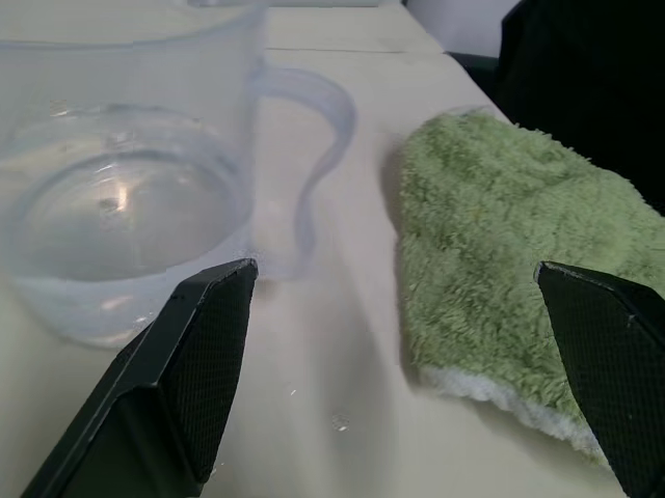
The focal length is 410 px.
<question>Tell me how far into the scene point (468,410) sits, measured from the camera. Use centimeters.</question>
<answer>About 14.7 centimeters</answer>
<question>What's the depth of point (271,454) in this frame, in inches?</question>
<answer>About 4.9 inches</answer>
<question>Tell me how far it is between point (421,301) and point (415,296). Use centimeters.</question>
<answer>About 0.3 centimeters</answer>
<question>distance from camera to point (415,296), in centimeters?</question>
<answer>About 15.9 centimeters</answer>
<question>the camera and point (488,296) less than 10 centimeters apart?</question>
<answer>No</answer>
